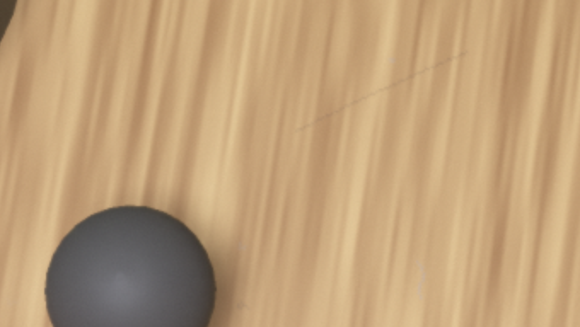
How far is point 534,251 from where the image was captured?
496 millimetres

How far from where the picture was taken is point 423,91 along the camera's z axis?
50.7 cm

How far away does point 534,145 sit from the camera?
502mm

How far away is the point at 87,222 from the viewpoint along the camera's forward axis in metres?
0.468
